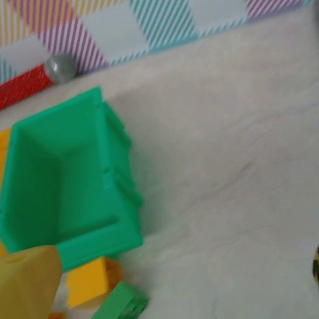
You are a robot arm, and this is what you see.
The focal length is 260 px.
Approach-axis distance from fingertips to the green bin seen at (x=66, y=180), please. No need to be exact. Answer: Roughly 9 in
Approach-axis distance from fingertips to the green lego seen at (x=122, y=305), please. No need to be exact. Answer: Roughly 3 in
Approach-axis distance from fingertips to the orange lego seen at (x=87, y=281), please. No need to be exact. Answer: Roughly 4 in
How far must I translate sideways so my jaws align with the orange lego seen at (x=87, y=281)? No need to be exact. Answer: Left by 3 in
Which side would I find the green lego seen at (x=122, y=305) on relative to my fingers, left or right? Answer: Left
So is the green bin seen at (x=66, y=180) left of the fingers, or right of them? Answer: Left
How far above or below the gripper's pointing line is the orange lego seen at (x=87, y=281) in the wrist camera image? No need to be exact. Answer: Down by 5 in
